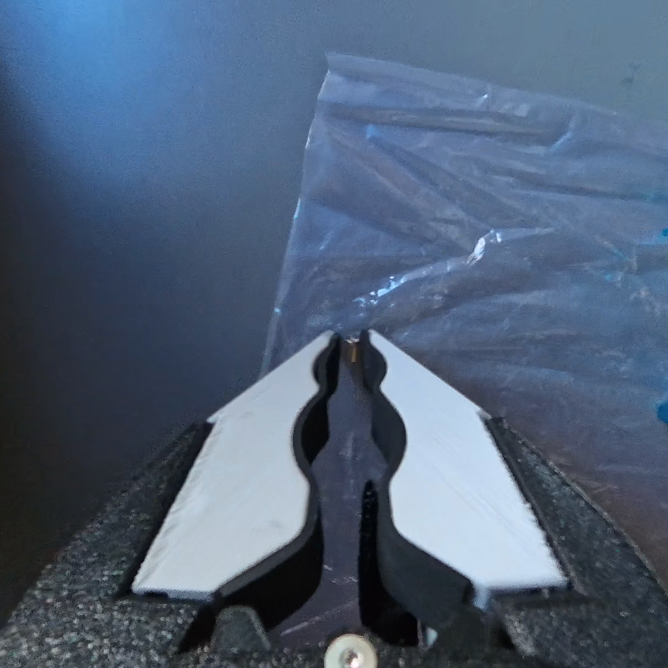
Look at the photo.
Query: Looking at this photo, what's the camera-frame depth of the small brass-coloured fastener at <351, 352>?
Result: 15.5 centimeters
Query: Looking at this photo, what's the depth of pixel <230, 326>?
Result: 16.5 centimeters
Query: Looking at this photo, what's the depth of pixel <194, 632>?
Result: 5.6 centimeters
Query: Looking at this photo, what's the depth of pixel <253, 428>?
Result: 9.2 centimeters
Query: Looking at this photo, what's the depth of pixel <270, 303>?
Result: 16.0 centimeters
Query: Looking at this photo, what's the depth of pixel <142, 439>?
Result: 18.1 centimeters
